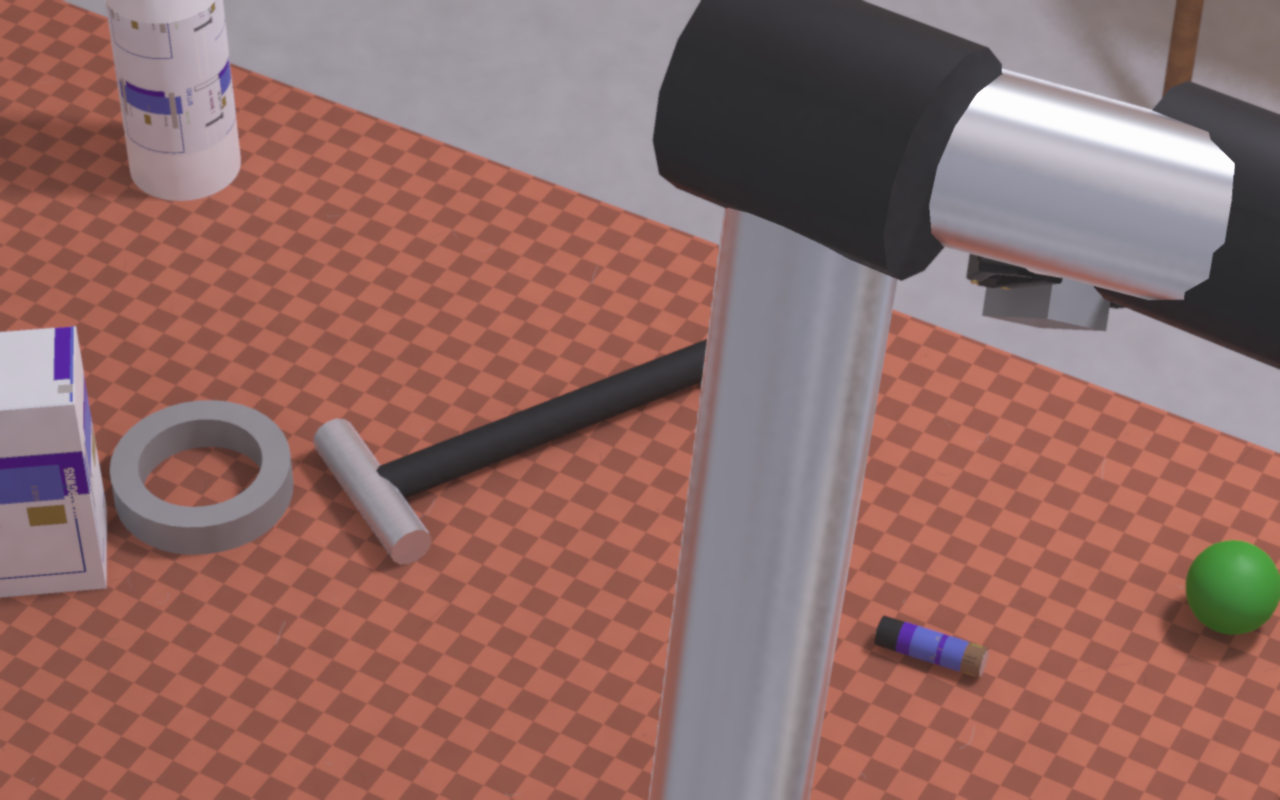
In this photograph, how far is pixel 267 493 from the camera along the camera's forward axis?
1.89 meters

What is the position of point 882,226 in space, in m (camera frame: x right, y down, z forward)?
(0.089, -0.064, 1.145)

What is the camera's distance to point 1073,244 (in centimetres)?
119.1

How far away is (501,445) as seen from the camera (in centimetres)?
192.7

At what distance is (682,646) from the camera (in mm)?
1326

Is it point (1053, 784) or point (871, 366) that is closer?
point (871, 366)

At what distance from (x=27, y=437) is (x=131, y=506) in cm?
12.4

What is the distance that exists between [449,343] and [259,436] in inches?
6.25

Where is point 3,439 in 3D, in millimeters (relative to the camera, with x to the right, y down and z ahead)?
(-362, 22, 1772)

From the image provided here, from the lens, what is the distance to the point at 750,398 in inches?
48.57

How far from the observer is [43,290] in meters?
2.06

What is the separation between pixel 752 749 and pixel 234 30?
2271mm

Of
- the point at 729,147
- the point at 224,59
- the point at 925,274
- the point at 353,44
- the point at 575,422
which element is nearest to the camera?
the point at 729,147

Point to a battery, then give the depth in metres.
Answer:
(931, 646), 1.813 metres

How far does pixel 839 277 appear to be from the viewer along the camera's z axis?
3.923 feet

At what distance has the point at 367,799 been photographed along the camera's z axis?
1.75m

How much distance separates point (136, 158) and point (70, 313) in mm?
133

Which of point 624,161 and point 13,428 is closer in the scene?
point 13,428
